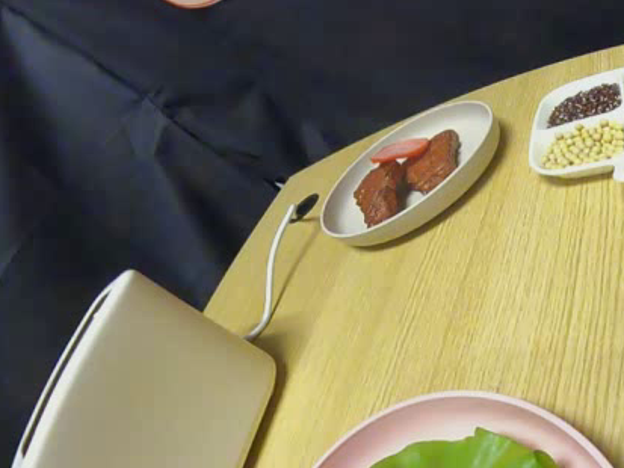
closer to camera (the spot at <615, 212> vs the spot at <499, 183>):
The spot at <615, 212>.
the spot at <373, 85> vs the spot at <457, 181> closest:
The spot at <457, 181>.
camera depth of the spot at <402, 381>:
281 mm.
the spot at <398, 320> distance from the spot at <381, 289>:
50 mm.
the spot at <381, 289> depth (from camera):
376 mm.
